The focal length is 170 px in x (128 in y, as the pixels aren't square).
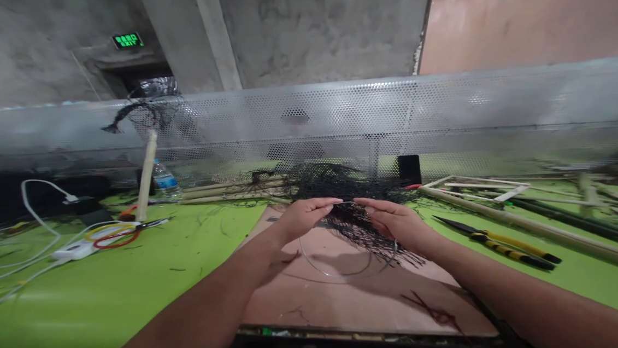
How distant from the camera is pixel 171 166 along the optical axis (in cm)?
127.3

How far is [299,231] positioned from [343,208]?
11.70 inches

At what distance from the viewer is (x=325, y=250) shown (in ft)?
1.22

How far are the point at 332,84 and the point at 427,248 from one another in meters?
2.39

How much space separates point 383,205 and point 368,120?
5.871 feet

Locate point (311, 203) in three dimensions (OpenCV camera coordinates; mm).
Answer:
(6, 72, 312)

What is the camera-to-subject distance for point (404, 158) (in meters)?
0.68

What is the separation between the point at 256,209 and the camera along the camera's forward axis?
0.59 meters

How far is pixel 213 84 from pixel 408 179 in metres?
2.25

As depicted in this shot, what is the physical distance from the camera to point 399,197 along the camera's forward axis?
55.3 centimetres

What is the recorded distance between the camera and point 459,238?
0.39 metres

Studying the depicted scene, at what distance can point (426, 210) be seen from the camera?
0.51 meters

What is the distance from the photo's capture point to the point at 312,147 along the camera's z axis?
1638 mm

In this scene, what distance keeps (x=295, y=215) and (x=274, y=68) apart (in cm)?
247.5

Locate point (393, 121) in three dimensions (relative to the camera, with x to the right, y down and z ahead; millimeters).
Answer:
(902, -731, 1841)

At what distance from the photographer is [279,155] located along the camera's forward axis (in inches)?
63.37

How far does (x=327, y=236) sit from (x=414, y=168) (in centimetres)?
51.9

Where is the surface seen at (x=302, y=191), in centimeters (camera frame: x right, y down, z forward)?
(-2.2, 8.9, 64.1)
